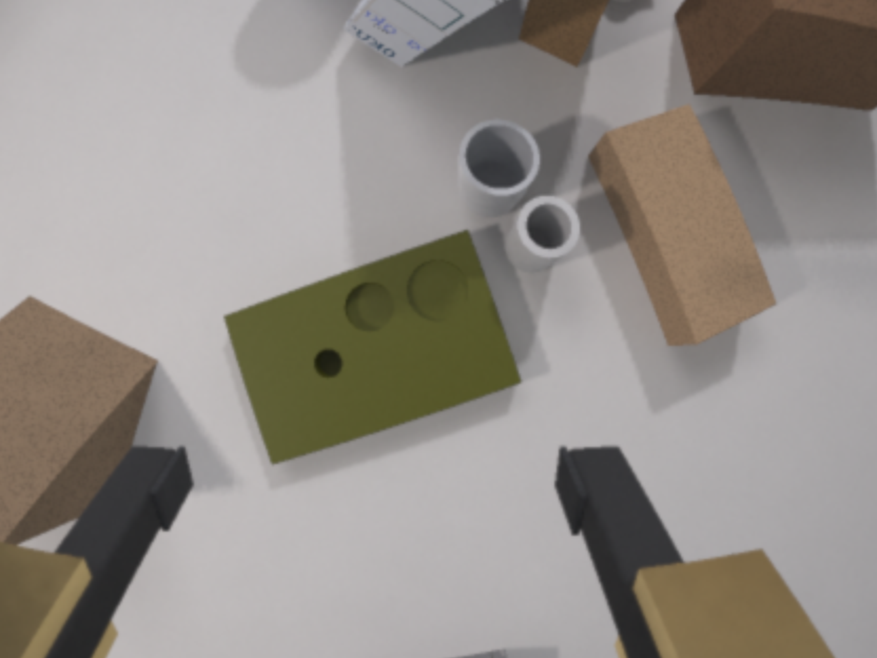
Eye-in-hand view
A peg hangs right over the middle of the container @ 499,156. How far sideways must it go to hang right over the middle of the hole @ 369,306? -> 10.1 centimetres
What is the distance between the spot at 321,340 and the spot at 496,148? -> 14.6 centimetres
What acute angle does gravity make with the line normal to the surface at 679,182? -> 0 degrees
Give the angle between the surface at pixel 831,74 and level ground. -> 90 degrees
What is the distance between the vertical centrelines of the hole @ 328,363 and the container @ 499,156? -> 13.9 centimetres
